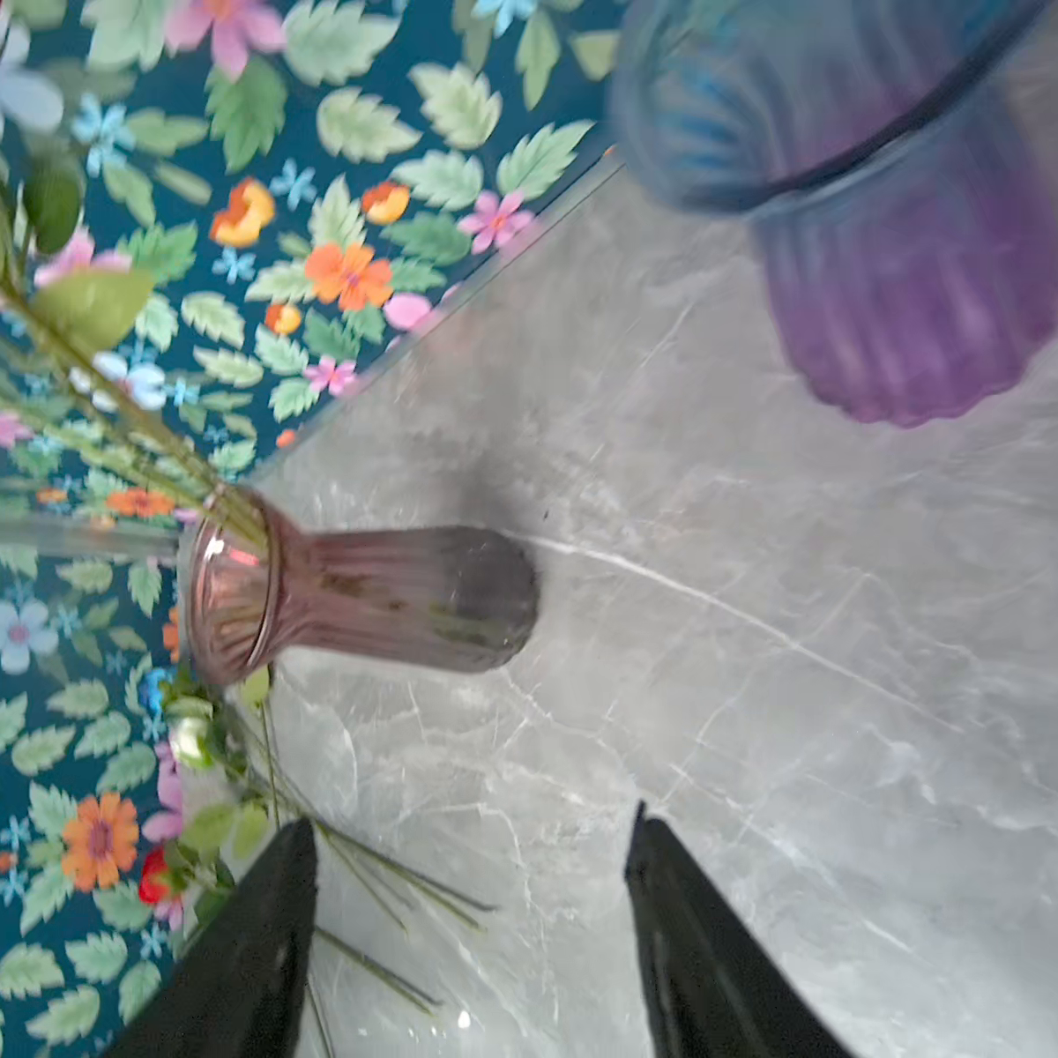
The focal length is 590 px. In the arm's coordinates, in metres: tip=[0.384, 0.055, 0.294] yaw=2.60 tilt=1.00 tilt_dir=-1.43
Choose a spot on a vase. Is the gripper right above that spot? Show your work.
Vase: at (420, 597)
Spot straight below the gripper: (862, 736)
Gap right in the picture ~ -0.199 m
Gap up in the picture ~ 0.068 m
Picture right, in the arm's axes = (cos(yaw), sin(yaw)) = (cos(2.60), sin(2.60)) = (-0.857, 0.516)
Picture up, in the arm's axes = (-sin(yaw), cos(yaw)) = (-0.516, -0.857)
Move = gap right * picture right + gap up * picture up = -0.199 * (-0.857, 0.516) + 0.068 * (-0.516, -0.857) = (0.135, -0.161) m
Goal = tip + move = (0.384, 0.055) + (0.135, -0.161) = (0.519, -0.106) m
Distance to move = sqrt(0.135**2 + (-0.161)**2) = 0.210 m
Lined up (within 0.02 m)? 0.210 >= 0.02, so no
